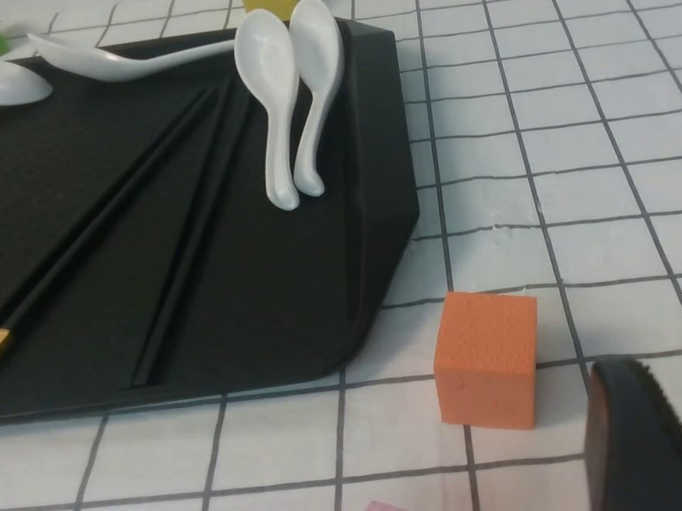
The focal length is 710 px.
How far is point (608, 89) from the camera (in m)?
0.378
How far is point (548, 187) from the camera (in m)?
0.329
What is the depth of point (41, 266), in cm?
32.6
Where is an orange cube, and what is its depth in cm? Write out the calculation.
Location: (487, 358)
Edge pixels: (483, 426), (487, 293)
Size in pixels = sqrt((487 - 483)^2 + (426 - 293)^2) = 133 px
True size: about 4.6 cm
Depth = focal length * true size / size in pixels = 710 * 4.6 / 133 = 24.6 cm
